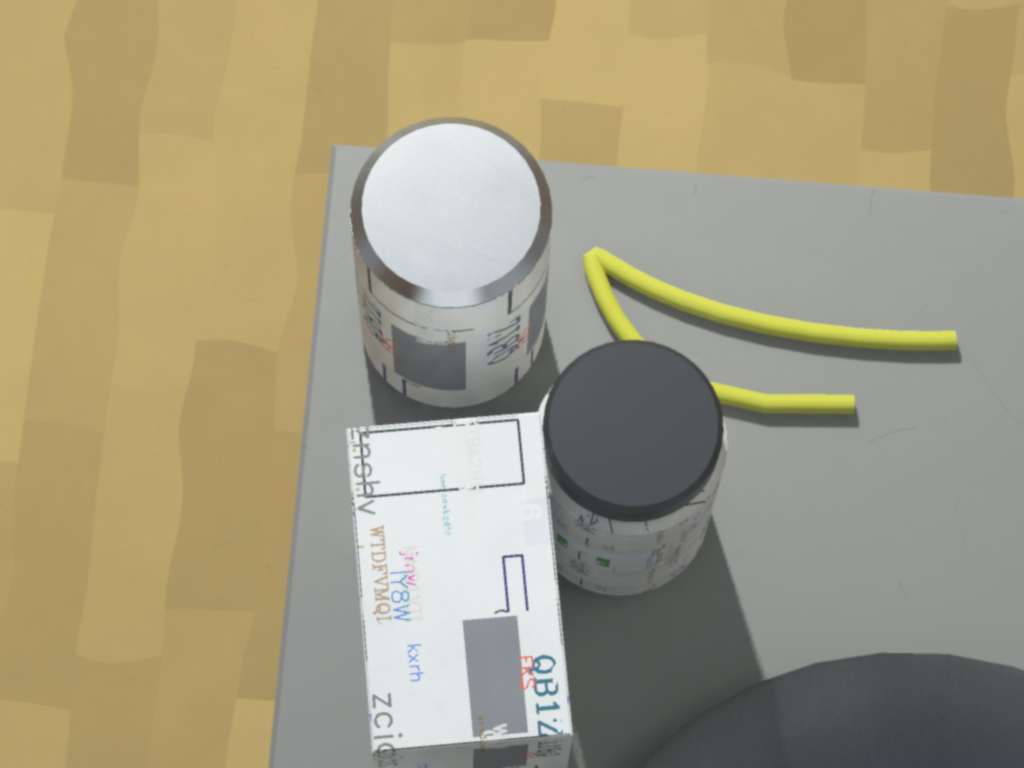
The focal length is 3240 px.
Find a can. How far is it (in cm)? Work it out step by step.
Pixel: (451, 260)
Edge pixels: (354, 262), (548, 262)
Size in the image = 548 − 354 = 194 px
Physical size ≈ 6.4 cm
Depth = focal length × physical size / size in the image = 3240 × 6.4 / 194 = 106.9 cm
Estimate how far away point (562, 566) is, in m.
1.124
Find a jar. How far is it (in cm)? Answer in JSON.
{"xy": [631, 465], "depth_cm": 103.8}
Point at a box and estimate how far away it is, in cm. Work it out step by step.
Pixel: (459, 594)
Edge pixels: (361, 605), (557, 589)
Size in the image = √((557 − 361)² + (605 − 589)²) = 197 px
Physical size ≈ 5.9 cm
Depth = focal length × physical size / size in the image = 3240 × 5.9 / 197 = 97.0 cm
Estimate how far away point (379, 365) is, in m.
1.148
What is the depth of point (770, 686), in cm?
111.3
